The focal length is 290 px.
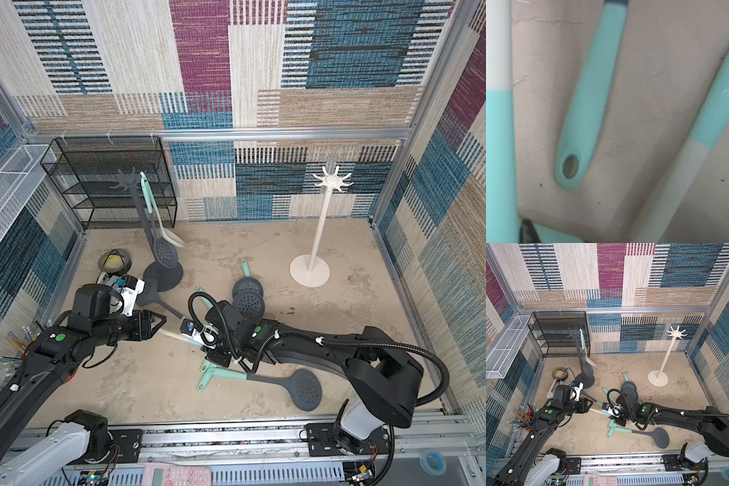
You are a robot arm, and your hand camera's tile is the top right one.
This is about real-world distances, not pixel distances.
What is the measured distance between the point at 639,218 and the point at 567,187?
0.048m

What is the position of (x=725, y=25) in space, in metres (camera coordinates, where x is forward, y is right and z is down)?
(0.274, 0.084, -0.071)

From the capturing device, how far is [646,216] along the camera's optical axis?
0.697ft

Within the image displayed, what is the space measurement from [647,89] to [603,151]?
0.175 feet

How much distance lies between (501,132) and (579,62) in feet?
0.446

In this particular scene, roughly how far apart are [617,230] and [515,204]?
0.447 feet

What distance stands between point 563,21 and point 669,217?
0.134m

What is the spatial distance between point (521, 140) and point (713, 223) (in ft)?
0.448

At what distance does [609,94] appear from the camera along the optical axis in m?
0.221

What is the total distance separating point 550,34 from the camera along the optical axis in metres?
0.206

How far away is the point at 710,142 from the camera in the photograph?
238mm

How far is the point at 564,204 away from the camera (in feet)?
0.651

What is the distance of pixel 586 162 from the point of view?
0.199 metres

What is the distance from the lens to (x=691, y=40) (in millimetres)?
258

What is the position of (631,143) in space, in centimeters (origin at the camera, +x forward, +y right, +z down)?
(22.5, 1.3, 1.3)

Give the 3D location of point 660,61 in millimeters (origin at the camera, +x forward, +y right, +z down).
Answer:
(244, 35, -42)

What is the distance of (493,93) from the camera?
0.084 metres

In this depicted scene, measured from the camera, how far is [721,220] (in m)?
0.248
